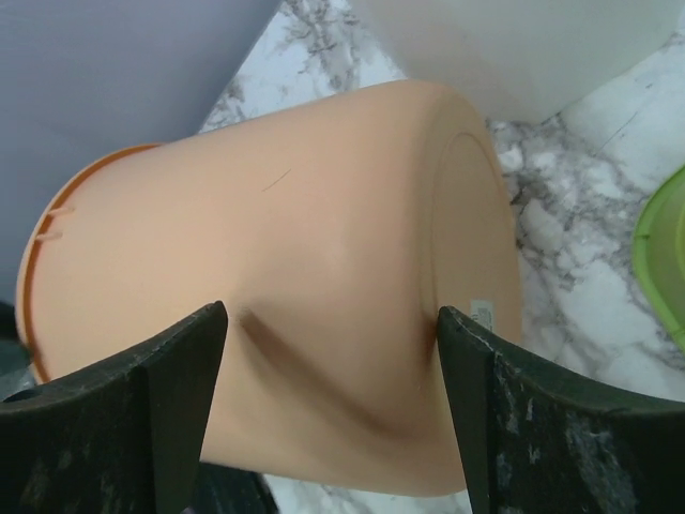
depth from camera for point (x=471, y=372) approx. 10.5 cm
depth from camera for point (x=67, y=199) approx. 24.0 cm
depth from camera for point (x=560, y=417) approx. 6.1 cm
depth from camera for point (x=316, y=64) approx. 43.6 cm
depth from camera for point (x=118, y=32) approx. 45.1 cm
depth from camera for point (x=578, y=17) approx. 21.9 cm
